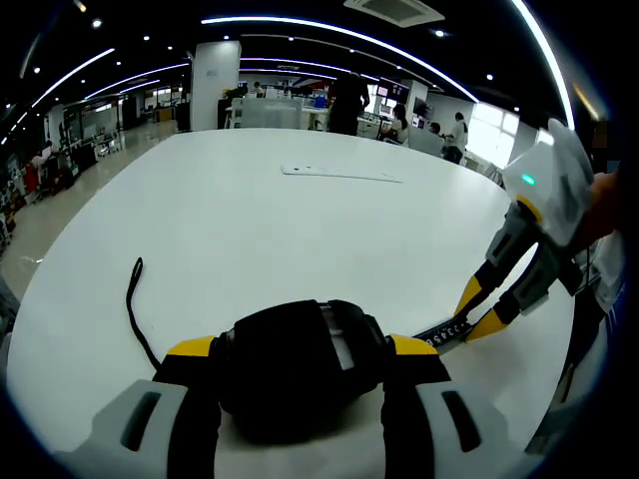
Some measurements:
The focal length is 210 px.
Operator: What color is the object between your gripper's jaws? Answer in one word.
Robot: Black
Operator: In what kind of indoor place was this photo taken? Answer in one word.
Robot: Office
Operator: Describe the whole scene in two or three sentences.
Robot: A gripper with yellow-tipped jaws holds a dark, rounded object over a white table, while a second, similar gripper on the right grasps a dark strip with white markings next to it. A black cord lies on the left of the table and a flat, pale strip lies farther back. Beyond the table is an open office with people, desks and linear ceiling lights.
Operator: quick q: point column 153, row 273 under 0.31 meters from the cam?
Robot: yes
